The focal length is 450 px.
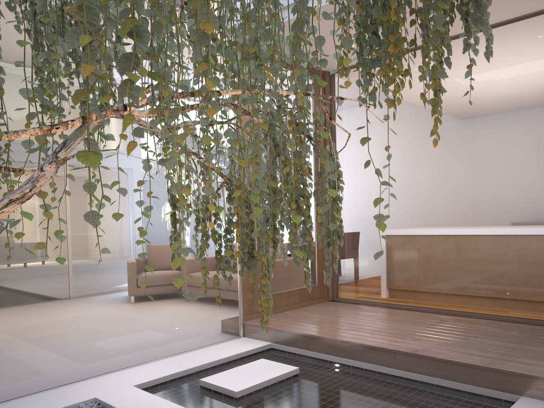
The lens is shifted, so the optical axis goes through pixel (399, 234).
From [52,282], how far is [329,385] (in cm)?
188

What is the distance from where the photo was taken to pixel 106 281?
3.08 m

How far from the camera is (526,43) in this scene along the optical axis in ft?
11.7

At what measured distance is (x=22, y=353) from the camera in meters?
2.71

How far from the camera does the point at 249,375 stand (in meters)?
2.99

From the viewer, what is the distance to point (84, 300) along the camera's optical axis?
297 cm

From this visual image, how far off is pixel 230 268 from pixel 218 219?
0.21 m

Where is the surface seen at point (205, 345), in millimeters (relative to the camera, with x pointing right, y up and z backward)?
(-1567, -915, -3687)

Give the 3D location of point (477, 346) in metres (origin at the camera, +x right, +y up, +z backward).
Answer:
(0.55, -0.76, -3.02)

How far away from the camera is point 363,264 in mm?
4624

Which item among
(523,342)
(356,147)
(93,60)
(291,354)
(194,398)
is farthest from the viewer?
(356,147)

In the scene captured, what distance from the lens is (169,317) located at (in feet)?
11.3

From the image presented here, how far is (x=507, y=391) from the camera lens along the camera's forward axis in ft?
8.39

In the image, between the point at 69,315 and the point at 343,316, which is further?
the point at 343,316

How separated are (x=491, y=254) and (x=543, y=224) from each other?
503mm

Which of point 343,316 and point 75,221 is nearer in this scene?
point 75,221

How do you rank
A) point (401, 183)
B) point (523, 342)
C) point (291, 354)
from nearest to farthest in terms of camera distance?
1. point (523, 342)
2. point (291, 354)
3. point (401, 183)

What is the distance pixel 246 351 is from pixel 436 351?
1597mm

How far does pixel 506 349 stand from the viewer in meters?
2.93

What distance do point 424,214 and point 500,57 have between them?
58.1 inches

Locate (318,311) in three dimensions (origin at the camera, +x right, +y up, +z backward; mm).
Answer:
(-756, -746, -4337)

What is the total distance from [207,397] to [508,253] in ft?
7.99
